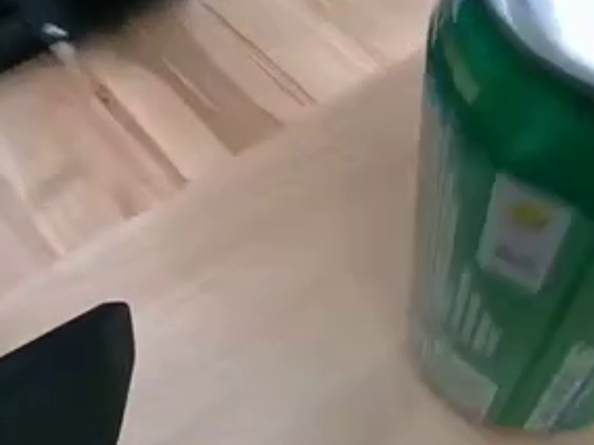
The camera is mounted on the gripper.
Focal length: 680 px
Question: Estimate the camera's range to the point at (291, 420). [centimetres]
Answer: 18.6 cm

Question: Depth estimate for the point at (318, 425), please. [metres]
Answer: 0.185 m

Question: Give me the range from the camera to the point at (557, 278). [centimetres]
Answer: 10.7 cm

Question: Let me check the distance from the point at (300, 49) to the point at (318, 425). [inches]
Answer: 13.3 in

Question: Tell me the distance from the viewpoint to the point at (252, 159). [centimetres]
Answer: 23.7 cm

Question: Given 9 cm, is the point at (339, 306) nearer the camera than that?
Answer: no

